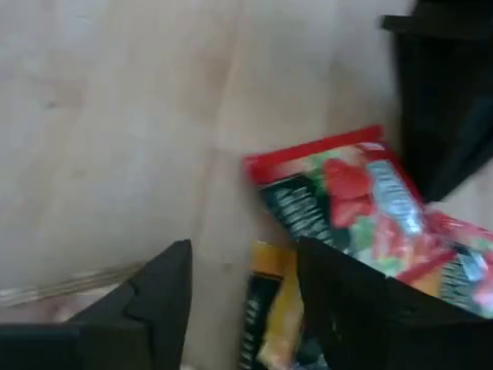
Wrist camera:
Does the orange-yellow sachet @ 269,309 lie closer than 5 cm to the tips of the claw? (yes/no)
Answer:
Yes
